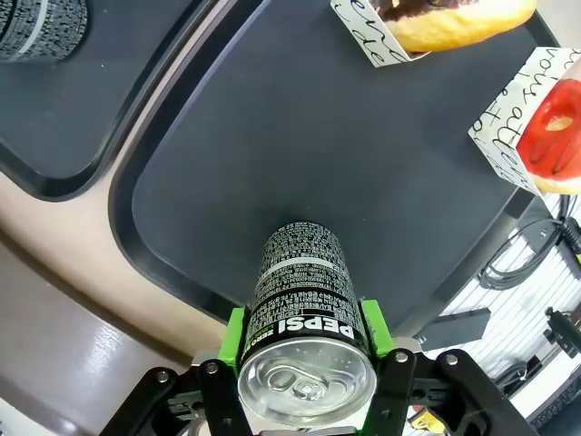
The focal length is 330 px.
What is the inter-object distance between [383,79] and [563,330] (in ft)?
1.560

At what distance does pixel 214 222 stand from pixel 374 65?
14.7 cm

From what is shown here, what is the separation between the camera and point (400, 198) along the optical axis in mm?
225

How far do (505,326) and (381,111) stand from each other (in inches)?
21.01

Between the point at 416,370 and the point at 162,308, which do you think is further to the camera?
the point at 162,308

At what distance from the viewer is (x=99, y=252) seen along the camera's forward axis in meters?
0.224

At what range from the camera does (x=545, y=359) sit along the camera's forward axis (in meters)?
0.539

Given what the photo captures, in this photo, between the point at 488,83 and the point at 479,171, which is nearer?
the point at 488,83

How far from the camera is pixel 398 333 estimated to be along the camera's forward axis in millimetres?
271

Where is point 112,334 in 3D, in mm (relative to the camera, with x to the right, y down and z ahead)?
(-158, 99, 250)

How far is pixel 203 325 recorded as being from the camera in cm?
25.5

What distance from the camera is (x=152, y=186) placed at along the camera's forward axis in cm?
20.7

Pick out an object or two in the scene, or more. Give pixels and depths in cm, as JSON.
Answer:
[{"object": "black tray", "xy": [300, 154], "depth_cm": 20.8}, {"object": "Pepsi can", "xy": [303, 299], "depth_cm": 12.1}]

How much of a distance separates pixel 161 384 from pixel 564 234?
1.937 feet

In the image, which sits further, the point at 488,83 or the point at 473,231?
the point at 473,231

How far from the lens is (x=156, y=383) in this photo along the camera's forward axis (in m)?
0.090

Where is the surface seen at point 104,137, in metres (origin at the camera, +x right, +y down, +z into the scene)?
(-0.124, -0.057, 0.191)

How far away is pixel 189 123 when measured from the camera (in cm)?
19.4
